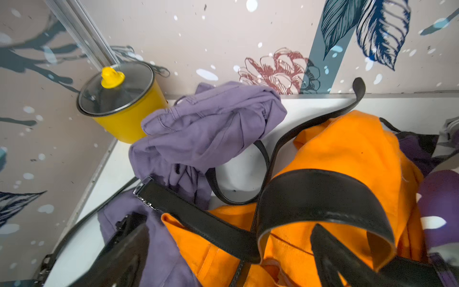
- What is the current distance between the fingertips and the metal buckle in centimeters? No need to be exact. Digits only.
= 27
